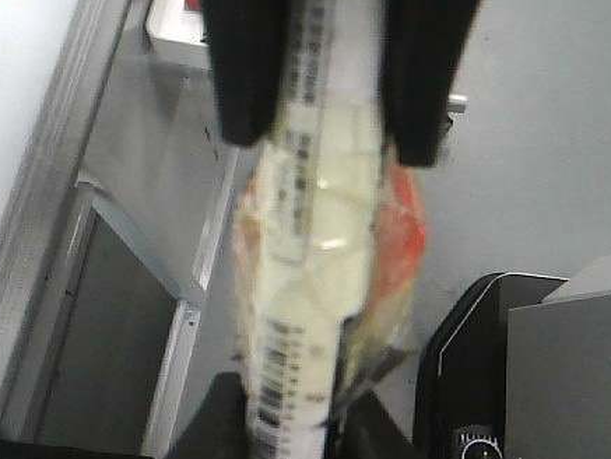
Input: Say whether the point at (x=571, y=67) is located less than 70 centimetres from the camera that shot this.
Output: nope
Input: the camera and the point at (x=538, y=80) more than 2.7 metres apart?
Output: nope
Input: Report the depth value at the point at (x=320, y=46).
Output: Estimated at 7.9 centimetres.
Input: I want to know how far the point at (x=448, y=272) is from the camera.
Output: Estimated at 111.0 centimetres.
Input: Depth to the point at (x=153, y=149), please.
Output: It's 47.6 centimetres away.
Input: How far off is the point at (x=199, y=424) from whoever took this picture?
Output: It's roughly 9.3 centimetres from the lens.
